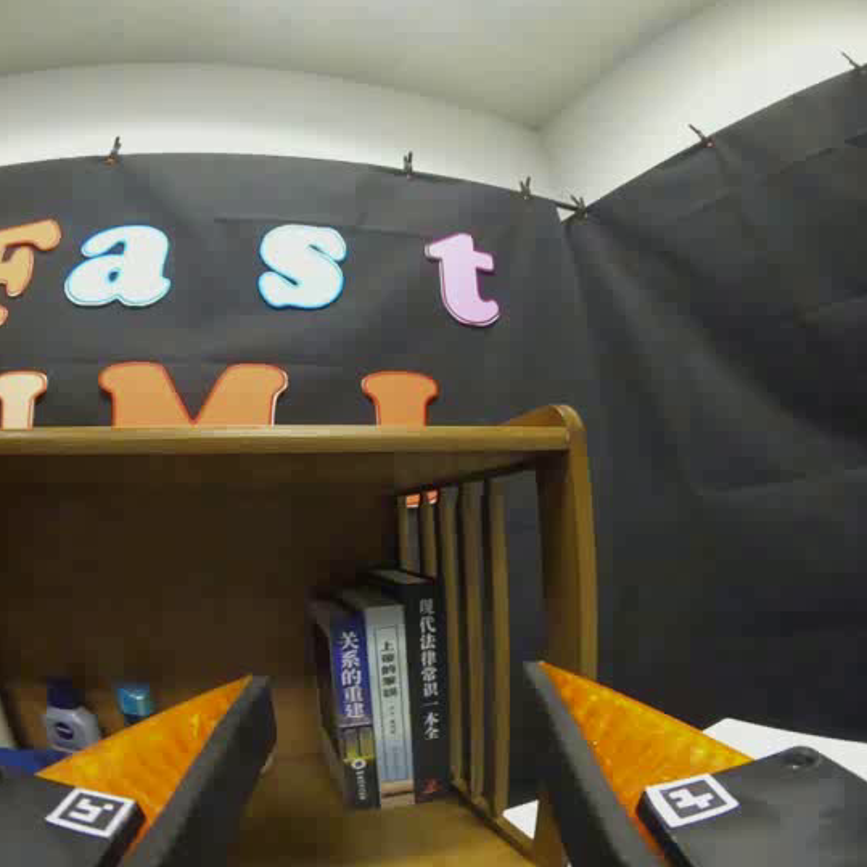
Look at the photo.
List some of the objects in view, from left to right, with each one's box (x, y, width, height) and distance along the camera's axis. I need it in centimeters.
- plastic bottle: [43, 679, 58, 74]; 40.8 cm
- book: [309, 600, 71, 209]; 42.3 cm
- book: [339, 587, 76, 220]; 43.5 cm
- book: [367, 568, 85, 235]; 44.7 cm

